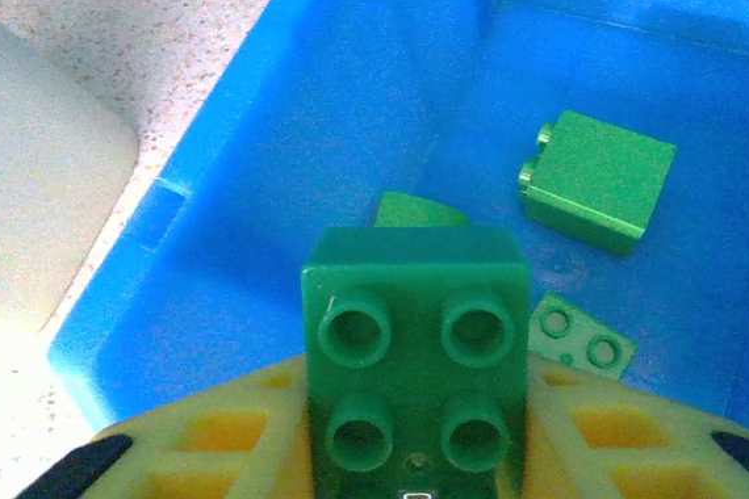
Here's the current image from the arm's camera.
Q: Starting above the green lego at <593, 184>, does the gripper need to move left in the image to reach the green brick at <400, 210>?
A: yes
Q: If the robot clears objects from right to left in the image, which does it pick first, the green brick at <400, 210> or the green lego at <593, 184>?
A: the green lego
